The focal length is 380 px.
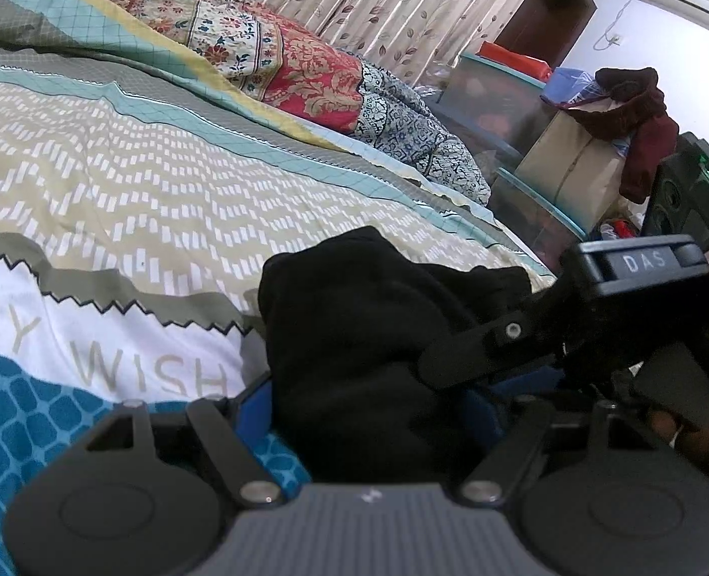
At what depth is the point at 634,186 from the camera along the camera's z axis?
778 mm

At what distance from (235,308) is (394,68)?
1533 millimetres

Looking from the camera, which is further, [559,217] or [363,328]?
[559,217]

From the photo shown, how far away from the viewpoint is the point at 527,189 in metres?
1.011

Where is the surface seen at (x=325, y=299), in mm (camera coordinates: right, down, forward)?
(-12, 5, 156)

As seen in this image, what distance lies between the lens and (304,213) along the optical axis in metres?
0.328

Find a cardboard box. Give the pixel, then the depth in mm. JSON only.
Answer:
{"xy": [578, 173], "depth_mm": 904}

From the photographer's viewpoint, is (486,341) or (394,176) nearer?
(486,341)

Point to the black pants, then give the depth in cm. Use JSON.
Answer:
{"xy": [362, 329], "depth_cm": 14.5}

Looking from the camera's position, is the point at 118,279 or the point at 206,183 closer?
the point at 118,279

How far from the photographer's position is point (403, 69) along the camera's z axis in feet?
4.526

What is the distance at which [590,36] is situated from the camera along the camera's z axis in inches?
59.45

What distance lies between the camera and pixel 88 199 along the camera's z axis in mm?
157

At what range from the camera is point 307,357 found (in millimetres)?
141

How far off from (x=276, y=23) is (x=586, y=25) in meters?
2.066

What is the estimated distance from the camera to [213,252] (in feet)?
0.657

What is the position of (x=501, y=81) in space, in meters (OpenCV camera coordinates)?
(0.557, -0.798, 1.204)

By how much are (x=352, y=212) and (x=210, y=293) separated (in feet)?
0.850

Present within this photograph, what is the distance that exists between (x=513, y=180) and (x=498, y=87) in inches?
18.63

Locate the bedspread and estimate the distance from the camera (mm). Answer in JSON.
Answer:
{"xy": [160, 188], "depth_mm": 219}
